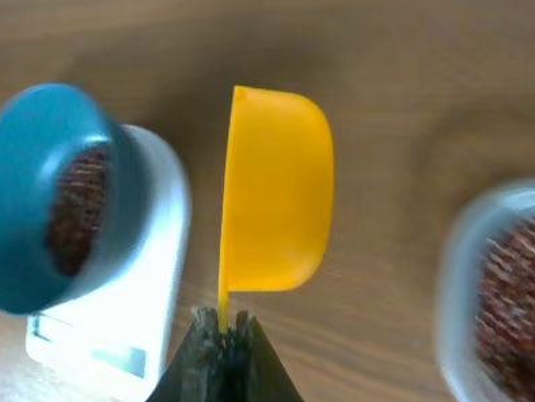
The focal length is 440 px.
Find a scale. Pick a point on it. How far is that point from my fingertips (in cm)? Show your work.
Where the fingertips would meet: pixel (231, 332), depth ≈ 9.5 cm
Scale: pixel (98, 336), depth ≈ 36.6 cm
Forward = object depth − fingertip depth = 36.6 − 9.5 = 27.1 cm
Right of the fingertips ≈ -11.1 cm
Down from the fingertips ≈ 10.3 cm
Straight-line distance = √(forward² + right² + down²) = √(27.1² + (-11.1)² + 10.3²) = 31.0 cm
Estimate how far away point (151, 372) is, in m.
0.336
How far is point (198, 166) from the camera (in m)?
0.374
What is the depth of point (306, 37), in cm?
34.8
